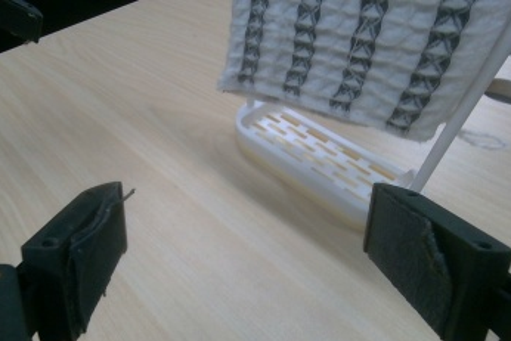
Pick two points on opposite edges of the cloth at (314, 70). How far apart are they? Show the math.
Physical span ≈ 14.1 cm
Opposite edges: (223, 70), (479, 70)
Span in the image = 479 − 223 = 256 px
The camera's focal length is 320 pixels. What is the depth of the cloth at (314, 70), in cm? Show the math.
Distance = focal length × physical span / span in the image = 320 × 14.1 / 256 = 17.6 cm
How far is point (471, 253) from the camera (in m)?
0.06
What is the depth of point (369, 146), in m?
0.29
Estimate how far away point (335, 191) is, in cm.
23.1
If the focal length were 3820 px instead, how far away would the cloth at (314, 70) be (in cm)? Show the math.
Distance = focal length × physical span / span in the image = 3820 × 14.1 / 256 = 210.4 cm
